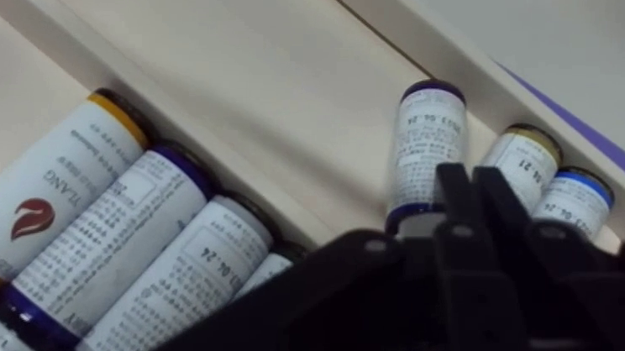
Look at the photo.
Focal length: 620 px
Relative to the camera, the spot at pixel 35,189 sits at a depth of 0.172 metres.
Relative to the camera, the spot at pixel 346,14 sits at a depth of 0.235 metres.
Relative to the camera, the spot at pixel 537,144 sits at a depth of 0.211 metres.
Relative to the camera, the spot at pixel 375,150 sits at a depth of 0.222 metres.
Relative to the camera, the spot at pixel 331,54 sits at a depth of 0.229 metres.
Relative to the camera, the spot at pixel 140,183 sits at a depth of 0.179 metres.
